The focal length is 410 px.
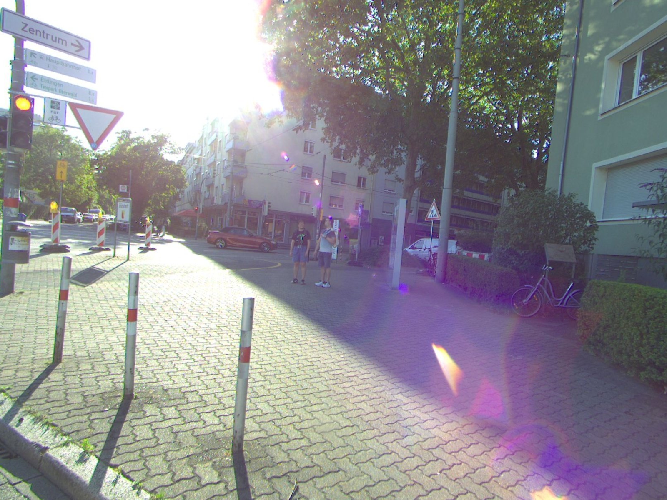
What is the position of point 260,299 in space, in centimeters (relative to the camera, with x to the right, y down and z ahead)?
(-143, 94, 820)

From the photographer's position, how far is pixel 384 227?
5201cm

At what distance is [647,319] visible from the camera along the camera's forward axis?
4342 millimetres

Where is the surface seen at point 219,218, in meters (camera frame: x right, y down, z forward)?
(-13.14, -3.48, 48.96)

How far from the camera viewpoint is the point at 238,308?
283 inches

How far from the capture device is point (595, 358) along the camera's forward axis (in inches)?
214

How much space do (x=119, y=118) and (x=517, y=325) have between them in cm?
800

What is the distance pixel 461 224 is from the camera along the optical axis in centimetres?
6305

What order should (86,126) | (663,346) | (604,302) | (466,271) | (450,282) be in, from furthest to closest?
(450,282), (466,271), (86,126), (604,302), (663,346)

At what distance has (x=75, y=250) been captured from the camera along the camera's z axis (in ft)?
52.8

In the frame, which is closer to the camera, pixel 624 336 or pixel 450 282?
pixel 624 336

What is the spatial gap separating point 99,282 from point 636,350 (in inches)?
366

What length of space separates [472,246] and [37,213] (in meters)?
60.8

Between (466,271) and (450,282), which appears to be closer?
(466,271)

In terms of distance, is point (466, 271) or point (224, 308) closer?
point (224, 308)

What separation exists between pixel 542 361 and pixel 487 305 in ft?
12.6

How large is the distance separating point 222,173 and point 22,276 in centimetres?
4063

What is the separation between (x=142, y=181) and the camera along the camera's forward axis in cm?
4079

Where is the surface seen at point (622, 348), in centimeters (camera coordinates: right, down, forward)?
(351, 114, 475)

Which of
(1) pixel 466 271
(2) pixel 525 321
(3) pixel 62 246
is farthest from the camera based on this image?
(3) pixel 62 246

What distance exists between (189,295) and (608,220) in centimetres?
1075

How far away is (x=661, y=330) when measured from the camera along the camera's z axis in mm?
4127

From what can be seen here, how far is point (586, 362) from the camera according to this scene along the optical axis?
5.22 metres
